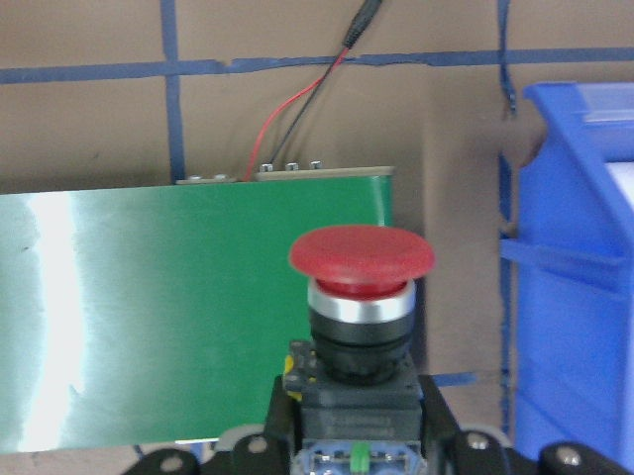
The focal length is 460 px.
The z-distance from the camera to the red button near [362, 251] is 13.4 cm.
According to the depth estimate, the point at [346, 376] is 13.5 cm from the camera.
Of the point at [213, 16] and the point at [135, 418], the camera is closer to the point at [135, 418].
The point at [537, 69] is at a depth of 33.2 cm.
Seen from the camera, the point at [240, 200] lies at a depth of 26.0 cm.
